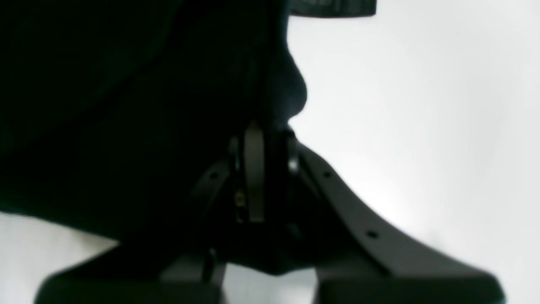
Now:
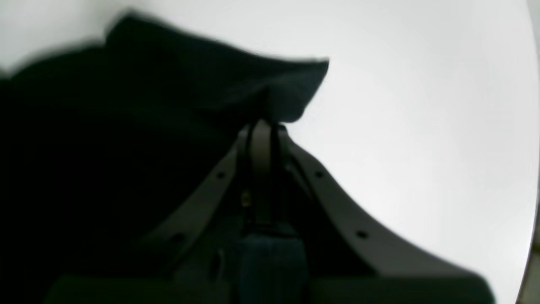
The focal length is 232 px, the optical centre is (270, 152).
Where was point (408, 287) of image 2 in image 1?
on the gripper
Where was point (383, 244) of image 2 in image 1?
on the gripper
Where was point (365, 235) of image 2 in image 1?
on the gripper
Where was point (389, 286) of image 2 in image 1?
on the gripper
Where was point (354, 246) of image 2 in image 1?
on the gripper
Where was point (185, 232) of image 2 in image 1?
on the gripper
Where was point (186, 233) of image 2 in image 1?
on the gripper
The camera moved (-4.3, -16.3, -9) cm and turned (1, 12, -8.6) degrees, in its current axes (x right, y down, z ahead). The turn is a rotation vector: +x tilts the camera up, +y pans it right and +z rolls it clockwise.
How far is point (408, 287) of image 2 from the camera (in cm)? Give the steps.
Same point in image 1: it moves with the camera, so can't triangulate
Depth by eye ≈ 3.9 cm
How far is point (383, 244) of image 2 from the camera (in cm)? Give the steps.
Same point in image 1: it moves with the camera, so can't triangulate
Depth by eye ≈ 5.4 cm
